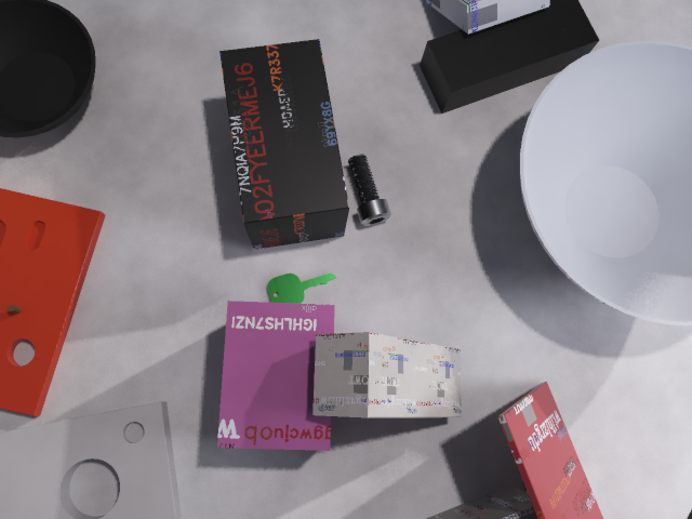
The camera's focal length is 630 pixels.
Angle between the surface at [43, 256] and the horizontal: 0°
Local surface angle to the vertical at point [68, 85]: 87°
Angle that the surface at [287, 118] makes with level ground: 0°
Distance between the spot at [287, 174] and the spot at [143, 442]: 211 mm
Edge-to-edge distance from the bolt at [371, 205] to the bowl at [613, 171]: 100 mm
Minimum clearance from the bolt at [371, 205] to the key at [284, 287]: 45 mm
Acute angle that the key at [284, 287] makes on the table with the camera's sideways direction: 18°
